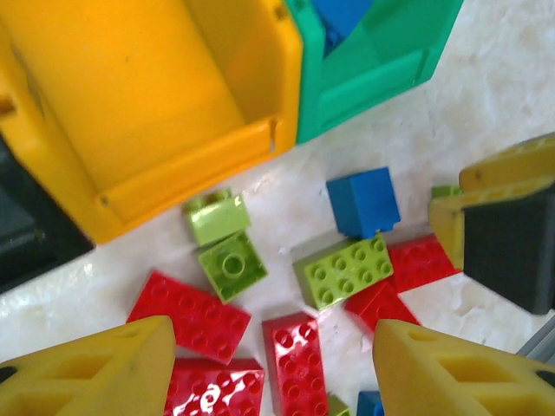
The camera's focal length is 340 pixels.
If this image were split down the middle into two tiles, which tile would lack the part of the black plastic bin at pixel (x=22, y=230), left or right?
Right.
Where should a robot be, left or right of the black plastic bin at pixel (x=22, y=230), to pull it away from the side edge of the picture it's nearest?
Right.
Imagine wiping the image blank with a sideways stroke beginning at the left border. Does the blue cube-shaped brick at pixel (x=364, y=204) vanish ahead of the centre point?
No.
